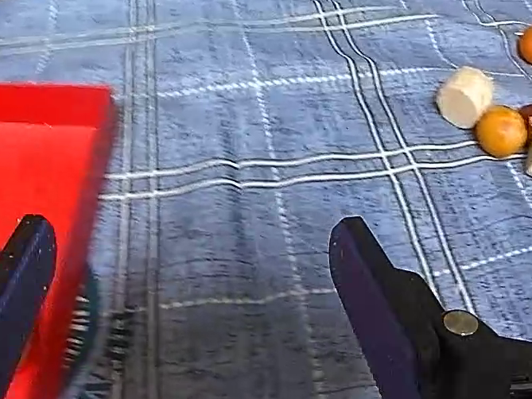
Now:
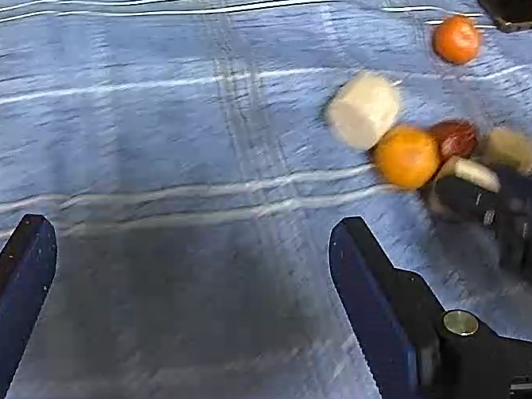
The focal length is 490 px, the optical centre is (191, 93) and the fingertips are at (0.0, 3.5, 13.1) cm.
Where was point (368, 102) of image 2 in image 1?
[468, 87]
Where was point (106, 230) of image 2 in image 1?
[270, 185]
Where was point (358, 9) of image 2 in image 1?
[455, 24]
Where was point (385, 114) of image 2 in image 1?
[482, 96]
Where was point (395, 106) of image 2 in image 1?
[490, 92]
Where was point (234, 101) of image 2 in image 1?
[364, 93]
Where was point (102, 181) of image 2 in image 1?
[265, 150]
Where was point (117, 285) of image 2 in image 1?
[281, 225]
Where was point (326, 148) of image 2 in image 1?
[437, 127]
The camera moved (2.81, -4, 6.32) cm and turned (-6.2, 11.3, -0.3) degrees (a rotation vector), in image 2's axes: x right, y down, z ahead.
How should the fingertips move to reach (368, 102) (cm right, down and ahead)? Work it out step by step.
Match in image 1: (468, 87)
Lens distortion: large, but it mostly cancels out here
With the camera's turn undone = (468, 87) rotated by (6.2, -11.3, 0.3) degrees = (353, 37)
Disparity in y = 37 - 102 = -65 px
Pixels from centre = 37 - 93 = -56 px
Depth = (focal length * move down - pixels from centre * move ahead) / disparity = (490 * (-4) - (-56) * 6.32) / (-65) = (-1960 - (-353.92)) / (-65) = -1606.08 / (-65) = 24.7 cm
Right of the camera ~ 9.4 cm
Down from the camera ~ 0.5 cm
Offset = (right, down, depth) - fingertips = (9.4, 0.5, 24.7) - (0.0, 3.5, 13.1) = (9.4, -3.0, 11.6) cm
Between the fingers? no
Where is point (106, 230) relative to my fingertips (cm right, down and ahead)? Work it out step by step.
Match in image 1: (270, 185)
Lens distortion: small
With the camera's turn undone = (270, 185) rotated by (6.2, -11.3, 0.3) degrees = (172, 130)
Disparity in y = 130 - 230 = -100 px
Pixels from centre = 130 - 93 = 37 px
Depth = (focal length * move down - pixels from centre * move ahead) / disparity = (490 * (-4) - 37 * 6.32) / (-100) = (-1960 - 233.84) / (-100) = -2193.84 / (-100) = 21.9 cm
Right of the camera ~ -3.9 cm
Down from the camera ~ 6.4 cm
Offset = (right, down, depth) - fingertips = (-3.9, 6.4, 21.9) - (0.0, 3.5, 13.1) = (-3.9, 2.9, 8.8) cm
Between the fingers? no
